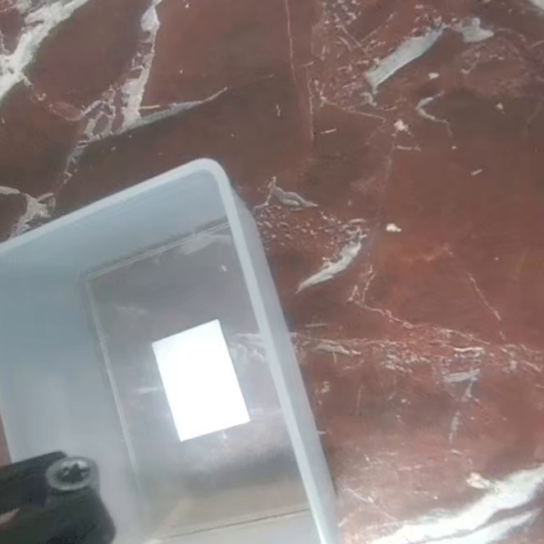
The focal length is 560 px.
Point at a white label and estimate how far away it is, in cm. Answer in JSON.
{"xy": [207, 405], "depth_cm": 25.8}
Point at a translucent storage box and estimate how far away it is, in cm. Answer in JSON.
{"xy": [141, 357], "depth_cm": 27.0}
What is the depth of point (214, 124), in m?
0.261
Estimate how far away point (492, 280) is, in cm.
22.3
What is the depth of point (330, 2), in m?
0.244
